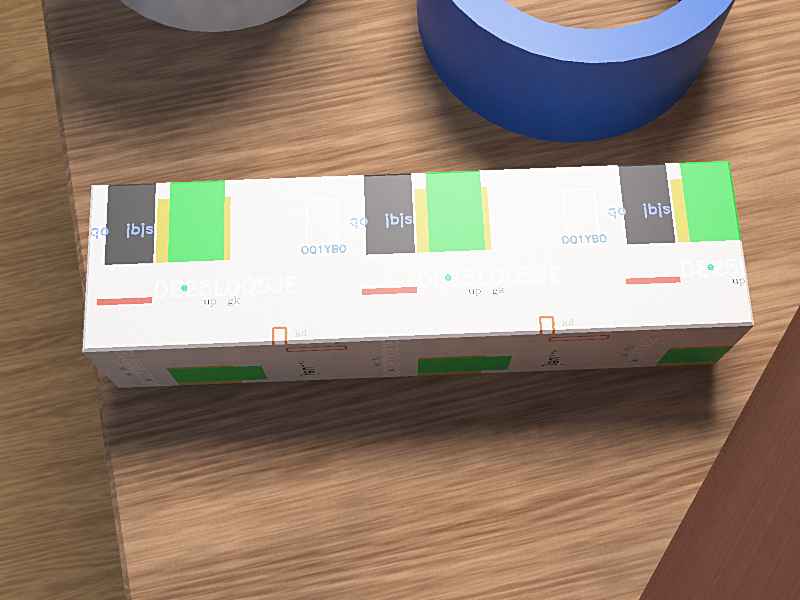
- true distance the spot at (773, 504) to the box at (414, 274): 11 centimetres
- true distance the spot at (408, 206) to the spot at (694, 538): 11 centimetres
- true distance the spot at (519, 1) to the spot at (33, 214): 91 centimetres
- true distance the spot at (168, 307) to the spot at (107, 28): 12 centimetres
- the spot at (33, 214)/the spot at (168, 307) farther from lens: the spot at (33, 214)
